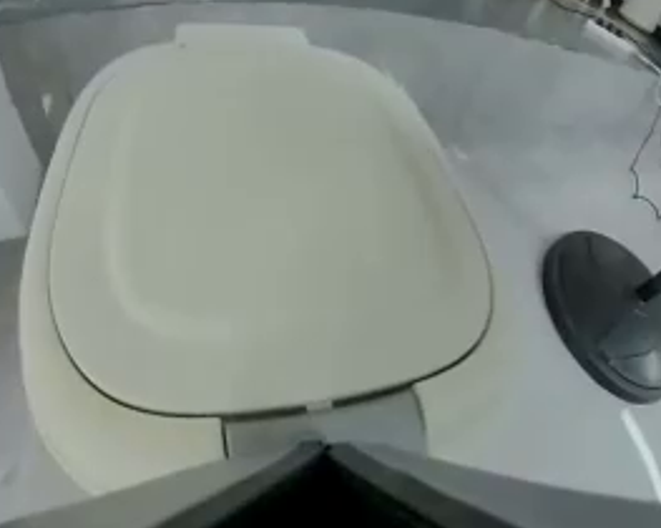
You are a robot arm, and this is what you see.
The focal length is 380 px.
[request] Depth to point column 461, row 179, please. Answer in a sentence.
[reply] I'd say 837 millimetres.
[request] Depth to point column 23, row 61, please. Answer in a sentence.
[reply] I'd say 449 millimetres.
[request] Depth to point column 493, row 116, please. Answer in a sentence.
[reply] I'd say 956 millimetres.
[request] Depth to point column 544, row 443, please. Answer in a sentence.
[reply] I'd say 505 millimetres.
